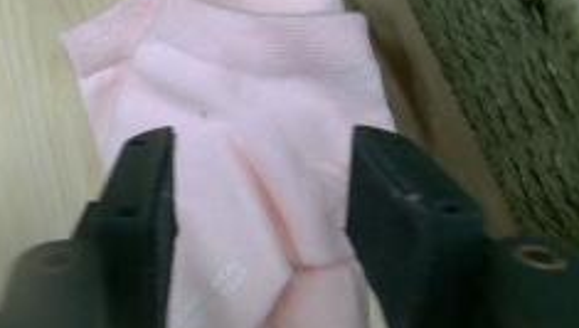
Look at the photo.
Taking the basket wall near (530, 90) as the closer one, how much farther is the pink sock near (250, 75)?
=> Roughly 3.3 cm farther from the camera.
